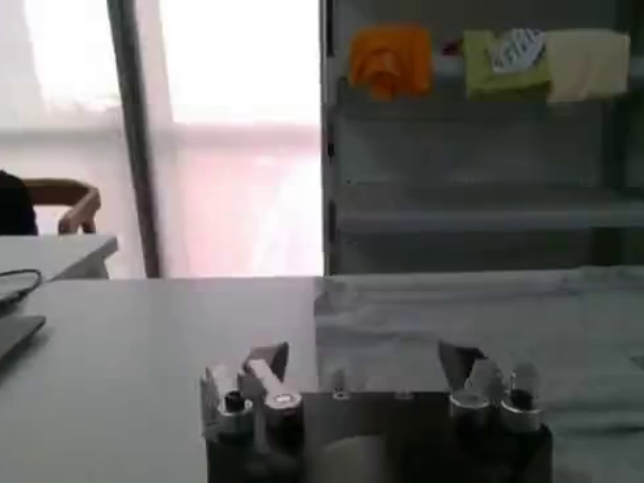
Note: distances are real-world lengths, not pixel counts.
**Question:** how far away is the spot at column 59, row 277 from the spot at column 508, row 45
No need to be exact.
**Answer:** ~99cm.

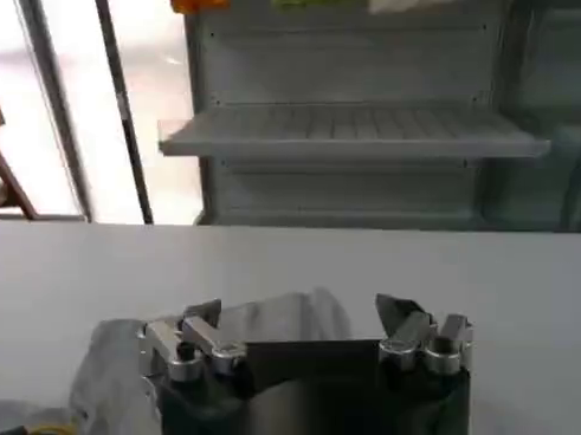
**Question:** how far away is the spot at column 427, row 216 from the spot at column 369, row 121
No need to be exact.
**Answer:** ~46cm.

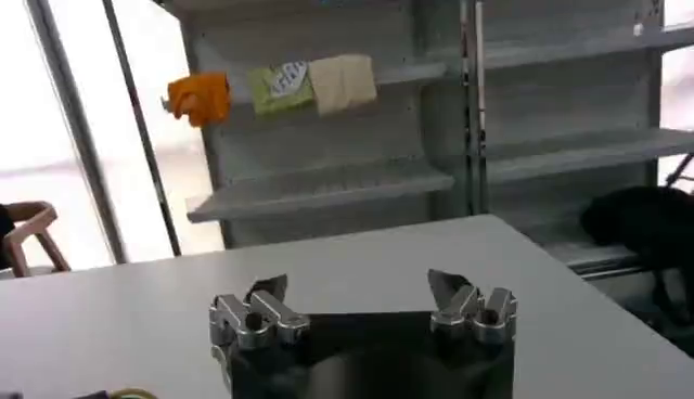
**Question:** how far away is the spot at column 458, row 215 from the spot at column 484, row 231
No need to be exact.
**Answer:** ~67cm.

